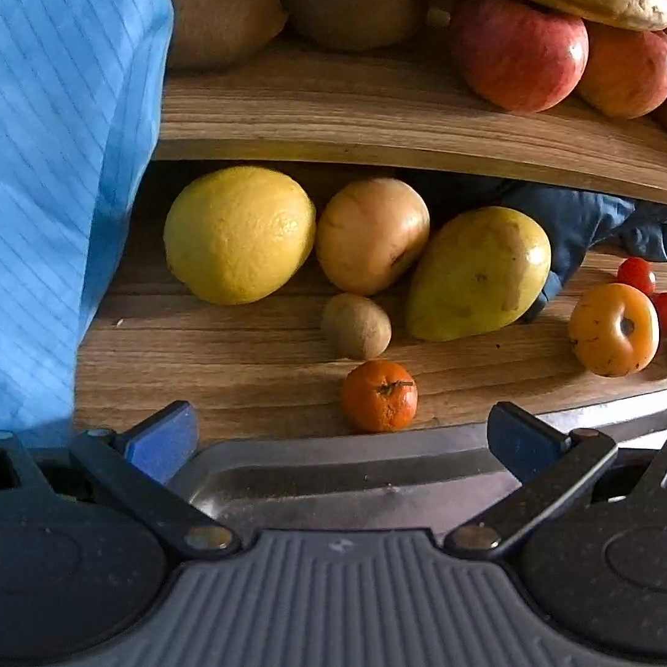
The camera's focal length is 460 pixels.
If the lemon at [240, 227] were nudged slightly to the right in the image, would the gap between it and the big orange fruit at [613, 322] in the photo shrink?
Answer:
Yes
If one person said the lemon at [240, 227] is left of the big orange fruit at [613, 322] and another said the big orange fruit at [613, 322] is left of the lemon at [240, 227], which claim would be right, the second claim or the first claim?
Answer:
The first claim
